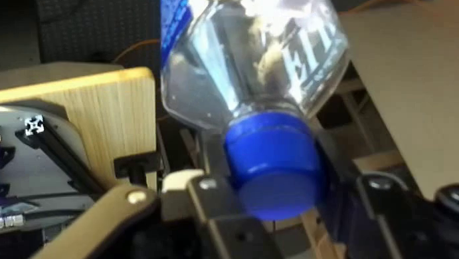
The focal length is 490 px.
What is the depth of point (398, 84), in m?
1.752
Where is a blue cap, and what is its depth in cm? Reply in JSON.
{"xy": [274, 160], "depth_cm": 14.4}
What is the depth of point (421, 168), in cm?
158.3
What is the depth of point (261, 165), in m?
0.143
